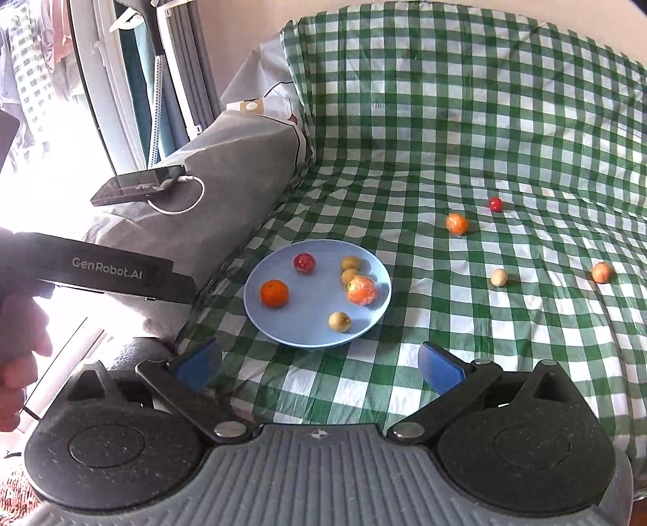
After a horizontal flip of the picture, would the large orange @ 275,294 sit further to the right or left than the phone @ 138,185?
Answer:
left
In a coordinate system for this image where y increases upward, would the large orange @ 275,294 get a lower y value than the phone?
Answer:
yes
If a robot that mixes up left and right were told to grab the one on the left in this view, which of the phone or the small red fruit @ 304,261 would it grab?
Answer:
the small red fruit
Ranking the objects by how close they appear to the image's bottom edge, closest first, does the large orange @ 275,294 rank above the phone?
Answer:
yes
